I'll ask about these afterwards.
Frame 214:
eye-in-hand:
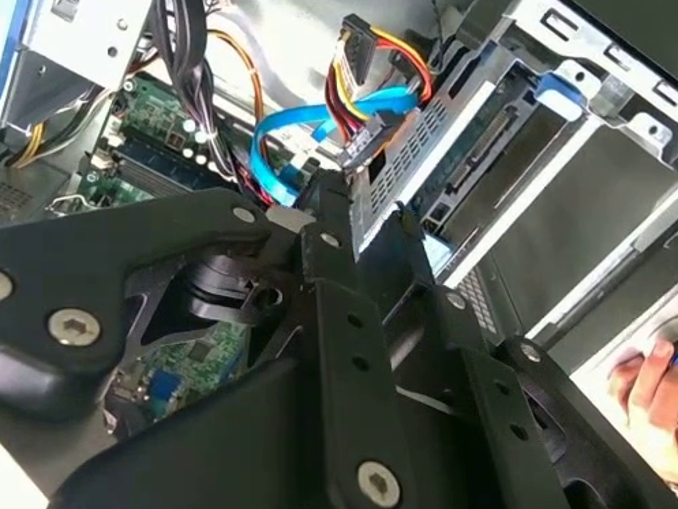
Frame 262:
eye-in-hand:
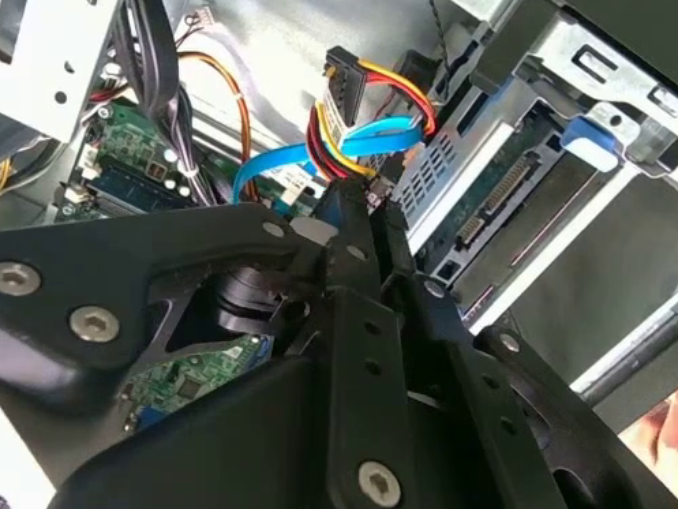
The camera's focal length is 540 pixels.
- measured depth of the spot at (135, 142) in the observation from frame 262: 310mm
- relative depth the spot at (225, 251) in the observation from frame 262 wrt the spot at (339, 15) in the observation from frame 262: -189mm
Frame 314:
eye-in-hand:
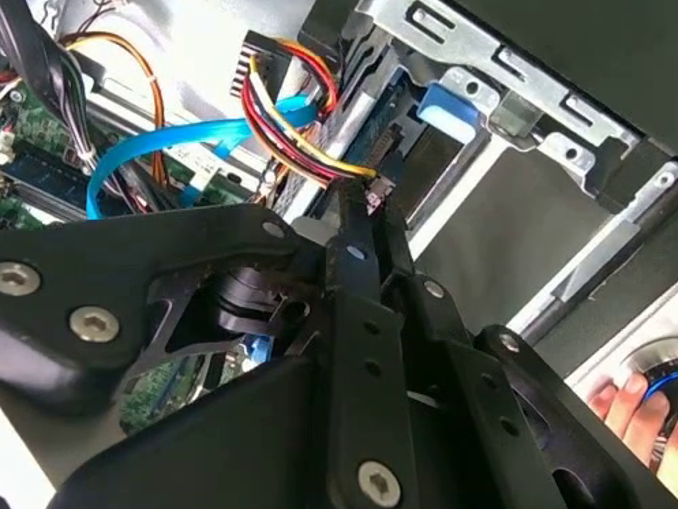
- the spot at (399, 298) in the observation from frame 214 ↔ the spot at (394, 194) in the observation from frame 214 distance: 109mm
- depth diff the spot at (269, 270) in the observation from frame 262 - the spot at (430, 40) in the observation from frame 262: -180mm
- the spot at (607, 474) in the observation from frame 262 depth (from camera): 94mm
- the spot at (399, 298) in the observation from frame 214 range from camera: 127mm
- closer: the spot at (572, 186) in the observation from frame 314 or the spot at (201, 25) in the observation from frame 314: the spot at (572, 186) in the observation from frame 314
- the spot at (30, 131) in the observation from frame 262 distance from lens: 212mm
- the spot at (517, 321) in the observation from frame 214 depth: 287mm
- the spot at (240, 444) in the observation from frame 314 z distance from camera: 67mm
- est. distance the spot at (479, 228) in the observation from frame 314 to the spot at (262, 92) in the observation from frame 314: 155mm
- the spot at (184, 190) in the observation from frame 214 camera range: 341mm
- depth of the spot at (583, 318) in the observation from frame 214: 223mm
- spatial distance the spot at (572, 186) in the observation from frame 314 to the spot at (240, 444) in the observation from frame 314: 184mm
